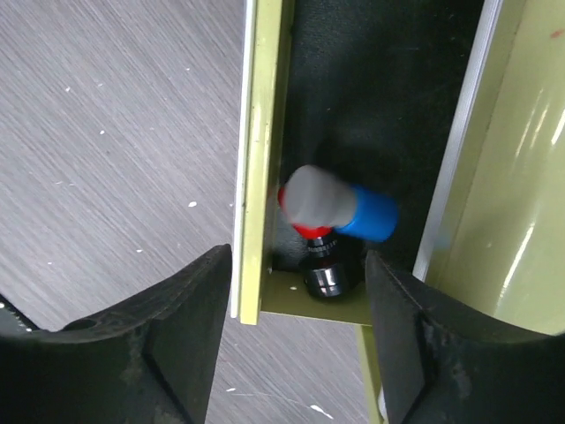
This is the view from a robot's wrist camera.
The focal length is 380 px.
| the surface at 347,198 depth estimate | 229 mm |
| sensor-to-surface at 193,206 distance | 295 mm |
| farther target (the surface at 71,310, the surface at 398,153) | the surface at 71,310 |
| the surface at 266,130-to-surface at 23,126 depth gap | 87 mm |
| 3D distance between the surface at 398,153 and the surface at 71,310 | 302 mm |
| est. distance the surface at 266,130 to the surface at 193,206 | 122 mm |
| the surface at 373,109 depth | 242 mm |
| distance between the surface at 347,198 and the surface at 23,126 | 237 mm |
